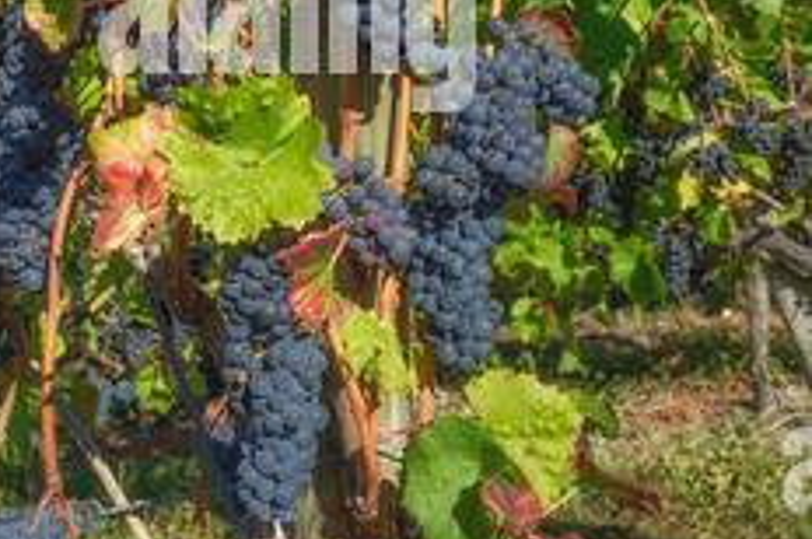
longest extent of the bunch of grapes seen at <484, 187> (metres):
0.2
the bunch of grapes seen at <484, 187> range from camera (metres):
1.3
